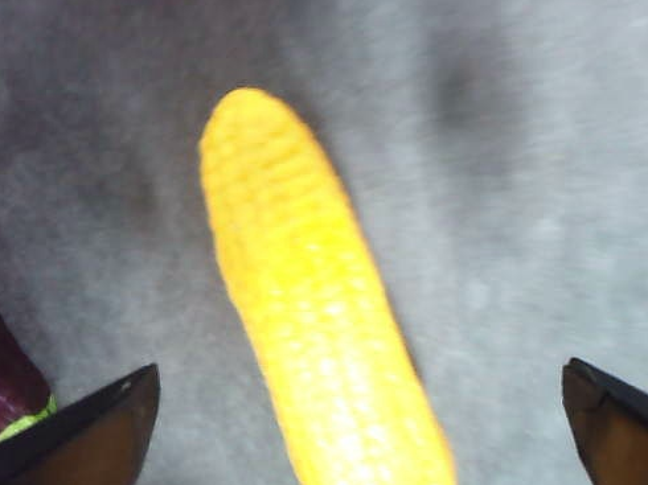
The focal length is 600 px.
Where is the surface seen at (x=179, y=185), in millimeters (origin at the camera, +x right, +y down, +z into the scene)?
(-42, -17, 181)

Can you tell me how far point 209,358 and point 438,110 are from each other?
10.7 centimetres

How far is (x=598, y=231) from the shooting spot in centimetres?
21.0

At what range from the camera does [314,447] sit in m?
0.16

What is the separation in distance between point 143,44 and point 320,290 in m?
0.09

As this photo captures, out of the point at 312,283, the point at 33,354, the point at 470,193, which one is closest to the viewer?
the point at 312,283

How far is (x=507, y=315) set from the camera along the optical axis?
20.5 centimetres

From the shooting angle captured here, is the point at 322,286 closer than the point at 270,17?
Yes

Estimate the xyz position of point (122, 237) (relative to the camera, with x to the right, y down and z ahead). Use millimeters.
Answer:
(-58, -1, 178)

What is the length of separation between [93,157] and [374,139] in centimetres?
8.3

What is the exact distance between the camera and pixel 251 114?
0.16m

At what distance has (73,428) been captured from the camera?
10.1 cm

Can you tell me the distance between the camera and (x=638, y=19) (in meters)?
0.21

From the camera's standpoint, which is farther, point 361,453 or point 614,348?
point 614,348

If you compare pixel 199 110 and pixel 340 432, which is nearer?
pixel 340 432

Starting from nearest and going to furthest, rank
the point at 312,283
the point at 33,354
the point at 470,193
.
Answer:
the point at 312,283 → the point at 33,354 → the point at 470,193

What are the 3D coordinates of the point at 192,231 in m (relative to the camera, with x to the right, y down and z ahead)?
(-0.039, -0.003, 0.182)

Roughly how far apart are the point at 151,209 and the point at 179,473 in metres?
0.08

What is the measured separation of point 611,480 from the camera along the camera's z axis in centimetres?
10.8

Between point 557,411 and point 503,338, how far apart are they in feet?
0.12

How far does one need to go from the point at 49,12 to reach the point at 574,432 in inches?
6.69

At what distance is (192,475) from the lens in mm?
186

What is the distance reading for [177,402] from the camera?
184mm
